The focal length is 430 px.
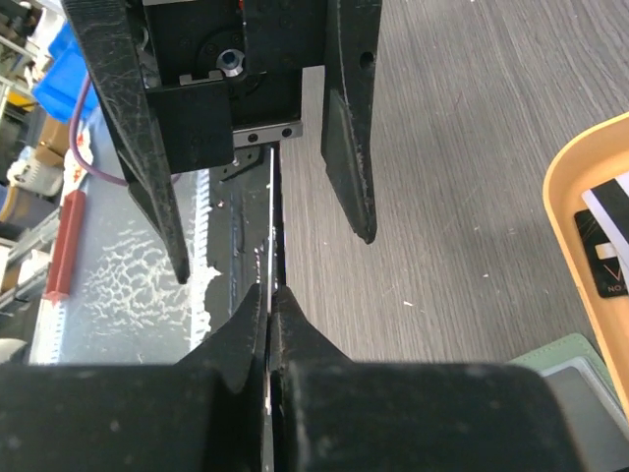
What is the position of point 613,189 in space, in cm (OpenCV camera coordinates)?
(17.1, -2.7, 25.9)

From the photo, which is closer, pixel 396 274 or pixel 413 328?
pixel 413 328

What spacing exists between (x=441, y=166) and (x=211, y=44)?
0.681 ft

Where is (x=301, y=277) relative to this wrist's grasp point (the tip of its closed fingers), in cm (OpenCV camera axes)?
(0.3, 1.9, 24.4)

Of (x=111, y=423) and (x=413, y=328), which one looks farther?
(x=413, y=328)

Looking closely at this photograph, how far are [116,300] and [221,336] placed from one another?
0.556 meters

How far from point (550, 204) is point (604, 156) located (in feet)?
0.167

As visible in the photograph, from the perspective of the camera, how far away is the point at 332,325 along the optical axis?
35.4 centimetres

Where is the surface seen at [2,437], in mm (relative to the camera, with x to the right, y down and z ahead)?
(-23, 15, 29)

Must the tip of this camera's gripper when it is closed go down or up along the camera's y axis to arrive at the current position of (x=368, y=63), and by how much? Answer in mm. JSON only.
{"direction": "up", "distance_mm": 97}

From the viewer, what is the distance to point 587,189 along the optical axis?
267 mm

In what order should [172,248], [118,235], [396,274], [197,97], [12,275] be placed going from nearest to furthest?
[172,248], [197,97], [396,274], [118,235], [12,275]

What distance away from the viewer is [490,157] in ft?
1.043

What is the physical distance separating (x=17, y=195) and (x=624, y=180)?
4050 mm

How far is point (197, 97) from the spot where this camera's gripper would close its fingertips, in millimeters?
108

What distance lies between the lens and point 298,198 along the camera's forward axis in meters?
0.427

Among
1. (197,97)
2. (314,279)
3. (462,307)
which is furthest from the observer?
(314,279)

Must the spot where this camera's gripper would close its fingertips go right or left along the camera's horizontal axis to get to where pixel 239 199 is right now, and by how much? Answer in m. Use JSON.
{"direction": "left", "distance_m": 0.070}

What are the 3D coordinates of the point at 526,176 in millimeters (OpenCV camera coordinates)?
(141, -40, 298)

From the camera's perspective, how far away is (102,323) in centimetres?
58.7

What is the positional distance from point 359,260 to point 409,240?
0.046 meters

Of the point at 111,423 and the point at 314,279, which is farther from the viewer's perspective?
the point at 314,279

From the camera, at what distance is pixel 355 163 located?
0.628 feet

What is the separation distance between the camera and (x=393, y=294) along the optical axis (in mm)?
330

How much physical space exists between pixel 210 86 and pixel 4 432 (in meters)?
0.192

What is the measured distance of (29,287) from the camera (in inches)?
30.45

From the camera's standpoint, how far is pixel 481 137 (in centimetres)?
32.8
